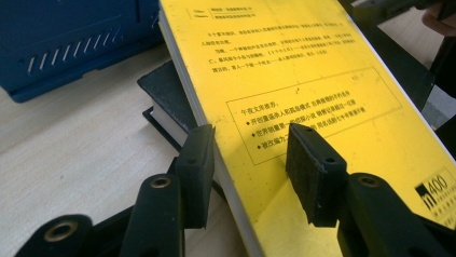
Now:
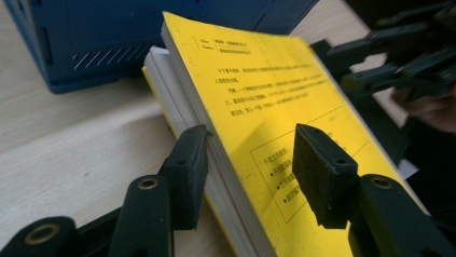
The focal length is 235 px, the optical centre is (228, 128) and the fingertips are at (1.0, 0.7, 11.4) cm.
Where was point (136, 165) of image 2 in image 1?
[111, 160]
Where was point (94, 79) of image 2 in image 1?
[55, 80]
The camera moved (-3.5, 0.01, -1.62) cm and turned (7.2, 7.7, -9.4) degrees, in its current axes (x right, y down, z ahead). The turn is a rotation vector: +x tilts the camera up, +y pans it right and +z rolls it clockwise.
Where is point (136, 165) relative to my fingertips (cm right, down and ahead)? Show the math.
Match in image 1: (111, 160)
Lens distortion: small
With the camera's turn undone = (111, 160) rotated by (-7.2, -7.7, 9.4) degrees = (59, 170)
Parallax in x = 59 − 136 = -77 px
Pixels from centre = 59 − 228 = -169 px
Depth = (focal length × move right − pixels from centre × move ahead) ÷ parallax = (235 × (-3.5) − (-169) × (-1.62)) ÷ (-77) = (-822.5 − 273.78) ÷ (-77) = -1096.28 ÷ (-77) = 14.2 cm
Right of the camera = (x − centre x) × depth ÷ focal length = (136 − 228) × 14.2 ÷ 235 = -5.6 cm
Down from the camera = (y − centre y) × depth ÷ focal length = (165 − 128) × 14.2 ÷ 235 = 2.2 cm
From the fingertips = (right, down, depth) − fingertips = (-5.6, 2.2, 14.2) − (1.0, 0.7, 11.4) = (-6.6, 1.5, 2.8) cm
Is that point where the fingertips would close? no
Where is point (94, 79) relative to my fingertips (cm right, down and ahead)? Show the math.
Match in image 1: (55, 80)
Lens distortion: small
With the camera's turn undone = (55, 80) rotated by (-7.2, -7.7, 9.4) degrees = (16, 74)
Parallax in x = 16 − 94 = -78 px
Pixels from centre = 16 − 228 = -212 px
Depth = (focal length × move right − pixels from centre × move ahead) ÷ parallax = (235 × (-3.5) − (-212) × (-1.62)) ÷ (-78) = (-822.5 − 343.44) ÷ (-78) = -1165.94 ÷ (-78) = 14.9 cm
Right of the camera = (x − centre x) × depth ÷ focal length = (94 − 228) × 14.9 ÷ 235 = -8.5 cm
Down from the camera = (y − centre y) × depth ÷ focal length = (79 − 128) × 14.9 ÷ 235 = -3.1 cm
From the fingertips = (right, down, depth) − fingertips = (-8.5, -3.1, 14.9) − (1.0, 0.7, 11.4) = (-9.5, -3.8, 3.5) cm
Is that point where the fingertips would close? no
